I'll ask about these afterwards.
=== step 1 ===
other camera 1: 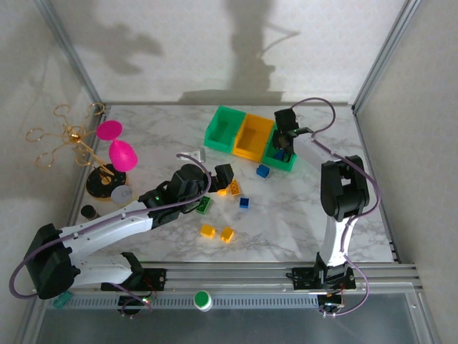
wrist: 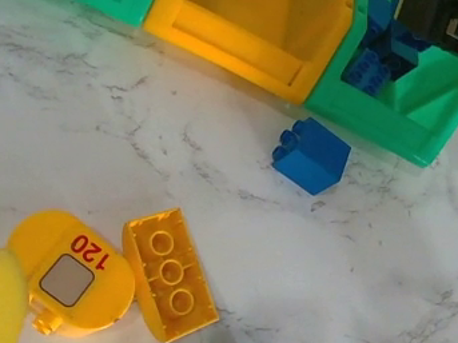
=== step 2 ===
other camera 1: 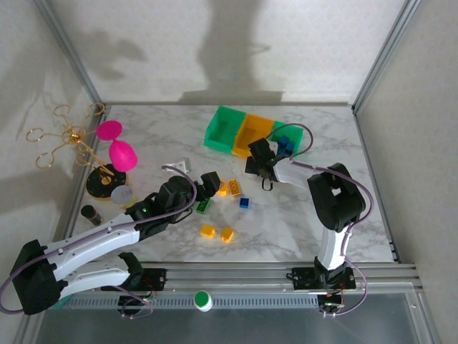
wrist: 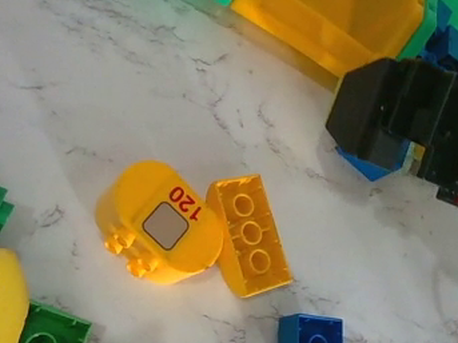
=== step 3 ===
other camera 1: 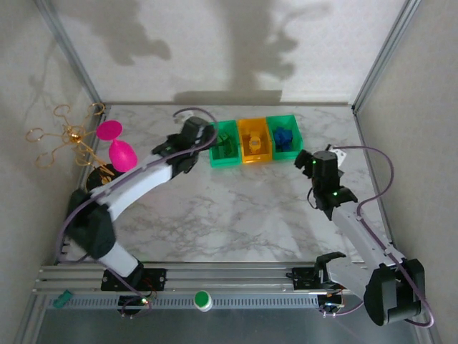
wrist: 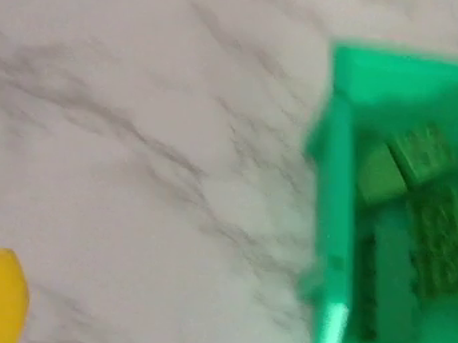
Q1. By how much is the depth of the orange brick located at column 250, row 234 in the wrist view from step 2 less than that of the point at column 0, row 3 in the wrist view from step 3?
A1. 2.5 inches

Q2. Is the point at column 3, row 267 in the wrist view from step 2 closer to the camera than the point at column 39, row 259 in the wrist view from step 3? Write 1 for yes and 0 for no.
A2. 1

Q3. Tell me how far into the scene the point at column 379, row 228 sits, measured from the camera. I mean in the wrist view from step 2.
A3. 14.7 inches

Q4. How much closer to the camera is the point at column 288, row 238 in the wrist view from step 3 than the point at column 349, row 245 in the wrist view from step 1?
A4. 2.0 inches

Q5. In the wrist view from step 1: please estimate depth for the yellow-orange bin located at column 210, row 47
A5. 13.1 inches

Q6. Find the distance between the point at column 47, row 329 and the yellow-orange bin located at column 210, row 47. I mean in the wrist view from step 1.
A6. 7.2 inches

